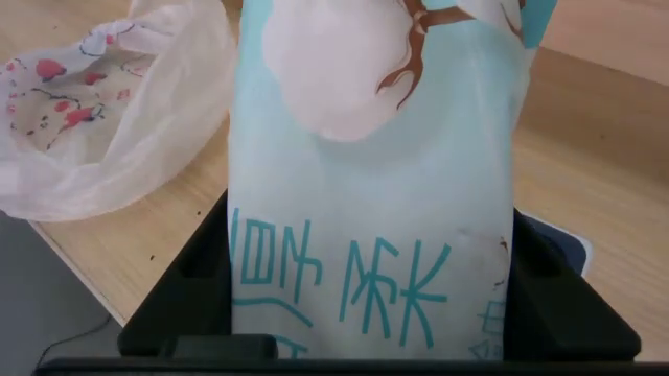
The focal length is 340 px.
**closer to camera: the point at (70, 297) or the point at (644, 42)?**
point at (644, 42)

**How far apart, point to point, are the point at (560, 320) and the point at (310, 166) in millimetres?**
63

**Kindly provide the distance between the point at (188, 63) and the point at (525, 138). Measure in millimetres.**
345

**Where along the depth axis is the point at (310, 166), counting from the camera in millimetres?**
80

